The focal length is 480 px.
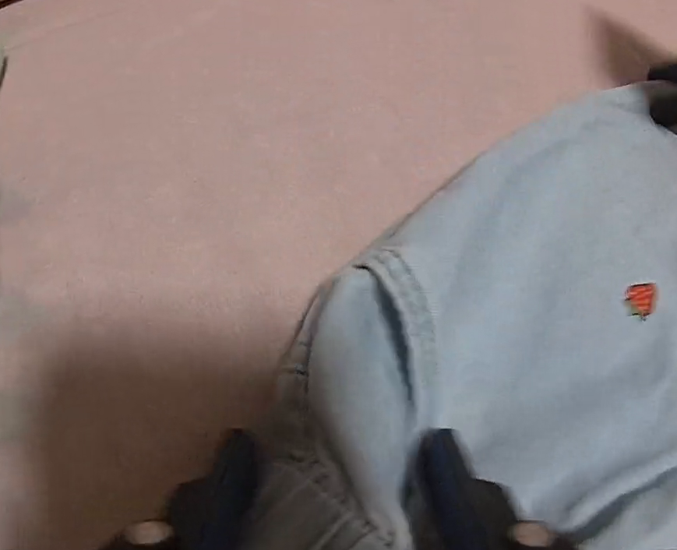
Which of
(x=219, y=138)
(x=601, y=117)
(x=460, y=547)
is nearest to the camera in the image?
(x=460, y=547)

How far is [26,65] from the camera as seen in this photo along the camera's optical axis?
0.511 ft

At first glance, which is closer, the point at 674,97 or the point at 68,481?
the point at 68,481

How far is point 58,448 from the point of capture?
99 millimetres

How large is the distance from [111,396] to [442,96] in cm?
14.7

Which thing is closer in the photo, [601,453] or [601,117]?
[601,453]

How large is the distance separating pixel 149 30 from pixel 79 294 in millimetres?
118

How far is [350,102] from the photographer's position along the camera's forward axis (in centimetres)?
15.7

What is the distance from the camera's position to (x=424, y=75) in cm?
16.8

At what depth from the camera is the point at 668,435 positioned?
0.372 feet

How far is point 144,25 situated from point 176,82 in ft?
0.148

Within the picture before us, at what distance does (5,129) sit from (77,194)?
0.054m

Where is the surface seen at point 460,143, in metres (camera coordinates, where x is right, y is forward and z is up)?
(0.041, 0.154, 0.045)

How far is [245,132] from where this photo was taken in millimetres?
147

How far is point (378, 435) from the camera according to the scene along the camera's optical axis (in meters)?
0.099

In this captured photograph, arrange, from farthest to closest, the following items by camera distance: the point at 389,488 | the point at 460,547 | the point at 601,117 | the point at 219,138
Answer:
the point at 601,117
the point at 219,138
the point at 389,488
the point at 460,547

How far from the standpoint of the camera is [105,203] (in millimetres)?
131

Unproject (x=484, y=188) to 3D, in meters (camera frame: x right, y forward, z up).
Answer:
(0.045, 0.142, 0.027)

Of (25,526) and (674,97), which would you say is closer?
(25,526)

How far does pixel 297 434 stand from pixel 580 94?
179mm

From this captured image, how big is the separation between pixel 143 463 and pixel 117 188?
0.082m

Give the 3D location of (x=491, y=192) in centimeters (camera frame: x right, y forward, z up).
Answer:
(4.8, 14.2, 2.7)

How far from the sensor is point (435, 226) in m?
0.132
